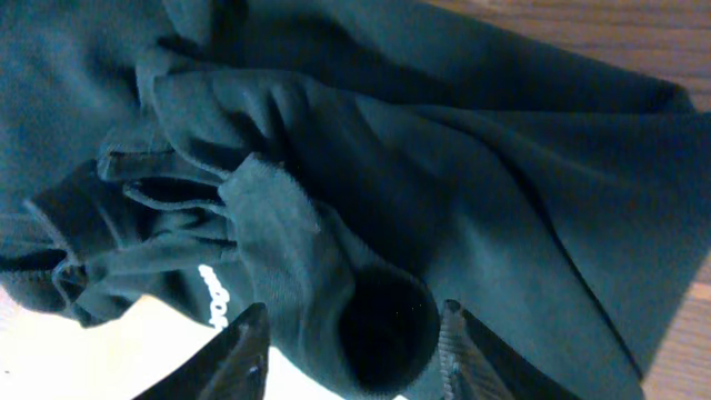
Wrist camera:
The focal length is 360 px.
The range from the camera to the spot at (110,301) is 0.21 m.
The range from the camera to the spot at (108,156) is 0.12 m.
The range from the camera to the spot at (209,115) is 0.12 m.
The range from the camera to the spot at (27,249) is 0.17 m.
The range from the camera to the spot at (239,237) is 0.12 m.
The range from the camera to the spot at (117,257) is 0.16 m.
